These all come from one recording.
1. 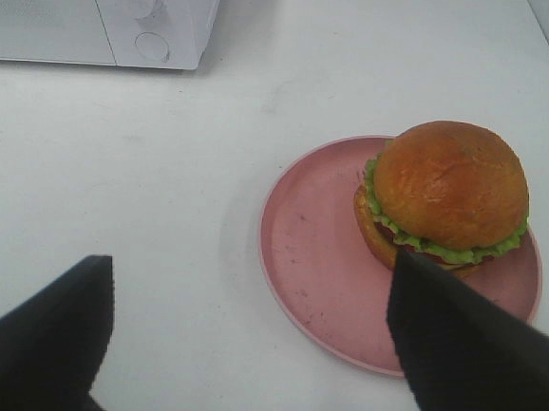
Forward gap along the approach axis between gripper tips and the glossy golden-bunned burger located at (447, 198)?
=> 7.2 inches
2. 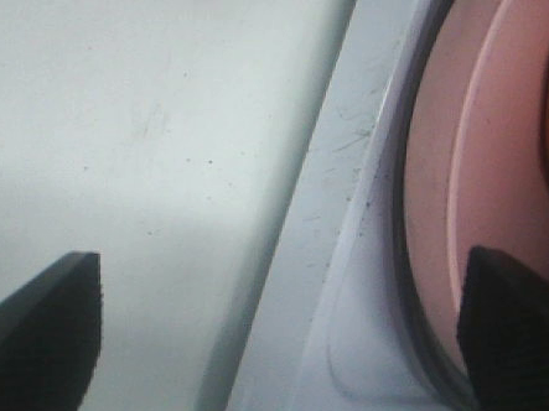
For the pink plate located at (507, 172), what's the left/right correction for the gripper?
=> right: 3.5 inches
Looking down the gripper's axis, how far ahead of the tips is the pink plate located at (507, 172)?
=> 4.4 inches
